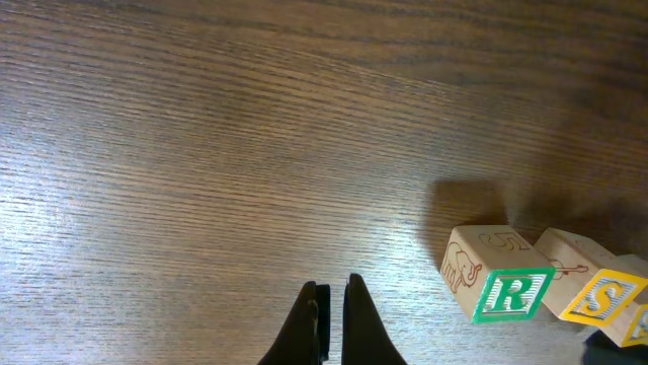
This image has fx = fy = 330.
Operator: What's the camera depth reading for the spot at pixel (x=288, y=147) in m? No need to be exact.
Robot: approx. 0.13 meters
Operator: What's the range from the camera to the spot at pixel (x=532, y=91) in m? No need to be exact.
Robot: approx. 0.13 meters
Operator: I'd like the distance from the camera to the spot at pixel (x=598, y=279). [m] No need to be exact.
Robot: approx. 0.14 meters
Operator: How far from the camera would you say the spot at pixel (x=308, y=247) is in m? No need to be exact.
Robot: approx. 0.15 meters
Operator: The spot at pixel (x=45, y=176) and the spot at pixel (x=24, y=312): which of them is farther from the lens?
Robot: the spot at pixel (x=24, y=312)
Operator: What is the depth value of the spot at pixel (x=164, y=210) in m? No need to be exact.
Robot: approx. 0.13 meters
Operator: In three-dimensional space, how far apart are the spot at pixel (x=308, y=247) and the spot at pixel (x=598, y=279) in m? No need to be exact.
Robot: approx. 0.13 meters
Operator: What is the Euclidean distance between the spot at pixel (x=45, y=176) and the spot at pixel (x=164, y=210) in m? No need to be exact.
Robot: approx. 0.04 meters
